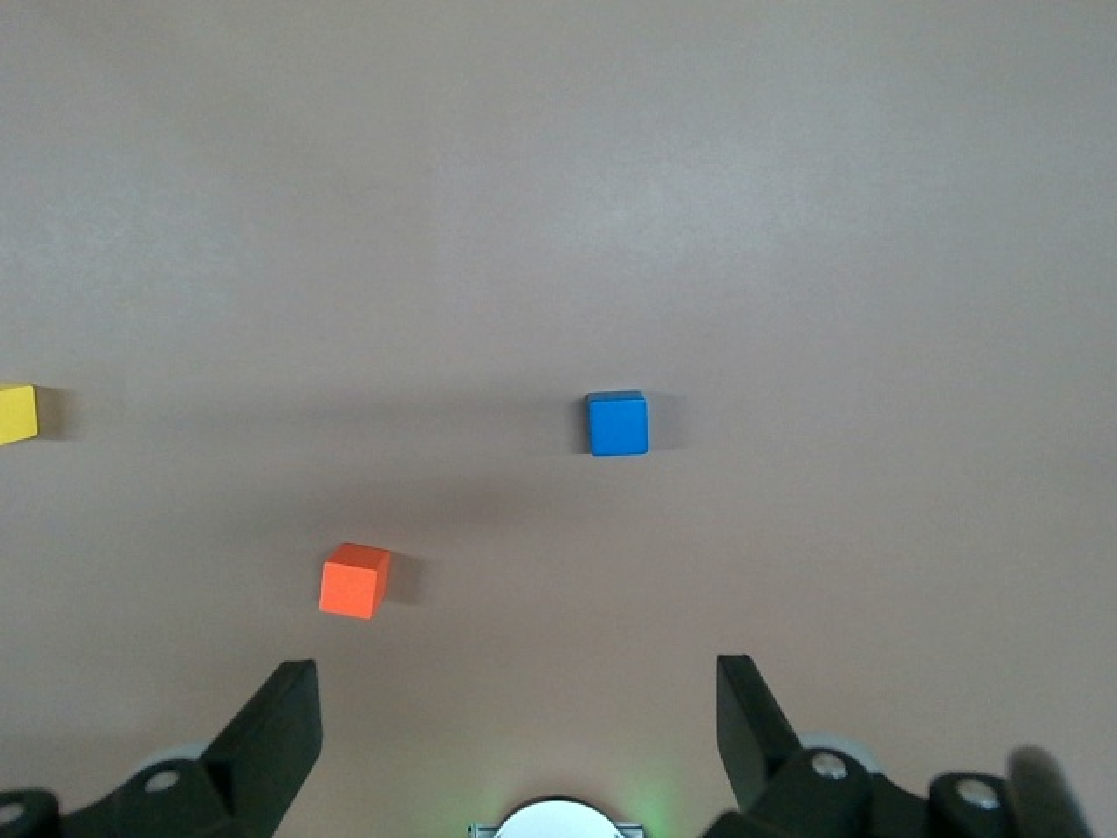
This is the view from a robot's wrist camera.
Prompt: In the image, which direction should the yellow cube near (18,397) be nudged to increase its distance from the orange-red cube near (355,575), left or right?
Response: left

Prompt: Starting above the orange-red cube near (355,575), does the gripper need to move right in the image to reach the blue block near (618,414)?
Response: yes

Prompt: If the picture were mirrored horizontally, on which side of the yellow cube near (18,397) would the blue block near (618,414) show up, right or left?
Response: left

